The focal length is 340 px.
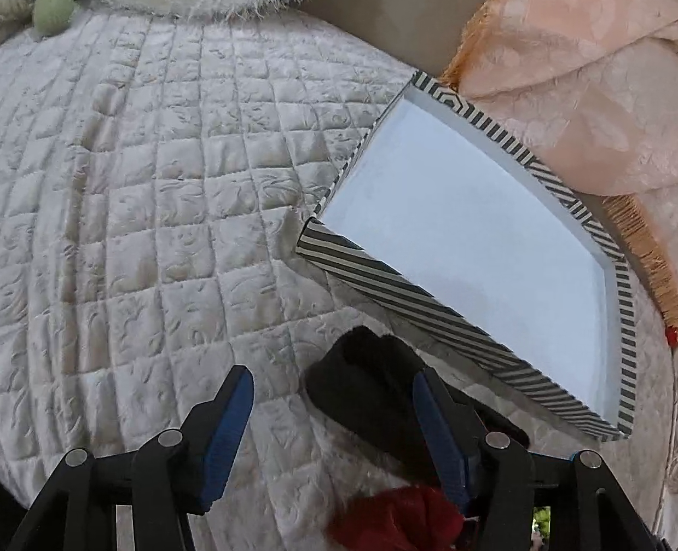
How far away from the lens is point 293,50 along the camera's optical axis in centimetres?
29.0

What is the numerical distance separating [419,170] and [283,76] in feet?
0.487

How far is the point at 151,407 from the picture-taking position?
0.420 ft

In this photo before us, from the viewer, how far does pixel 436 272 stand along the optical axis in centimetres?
22.0

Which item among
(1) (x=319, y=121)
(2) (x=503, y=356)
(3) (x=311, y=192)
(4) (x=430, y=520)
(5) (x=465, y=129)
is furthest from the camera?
(5) (x=465, y=129)

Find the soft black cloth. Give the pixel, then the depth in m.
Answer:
(364, 380), 0.128 m

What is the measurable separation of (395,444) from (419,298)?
0.073m

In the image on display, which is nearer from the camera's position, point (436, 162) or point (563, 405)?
point (563, 405)

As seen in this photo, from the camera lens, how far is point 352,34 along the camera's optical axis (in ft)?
1.293

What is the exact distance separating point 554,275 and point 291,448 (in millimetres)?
276

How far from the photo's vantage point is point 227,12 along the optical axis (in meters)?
0.262

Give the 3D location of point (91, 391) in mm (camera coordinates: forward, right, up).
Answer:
(119, -115, -52)

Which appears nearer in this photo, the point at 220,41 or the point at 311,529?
the point at 311,529

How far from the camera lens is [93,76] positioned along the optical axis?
0.194 meters

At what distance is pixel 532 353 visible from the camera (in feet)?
0.740

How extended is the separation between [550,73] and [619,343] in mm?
314

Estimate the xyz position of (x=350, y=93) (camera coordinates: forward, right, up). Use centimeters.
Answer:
(28.6, 1.1, 17.2)

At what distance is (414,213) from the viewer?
0.772ft
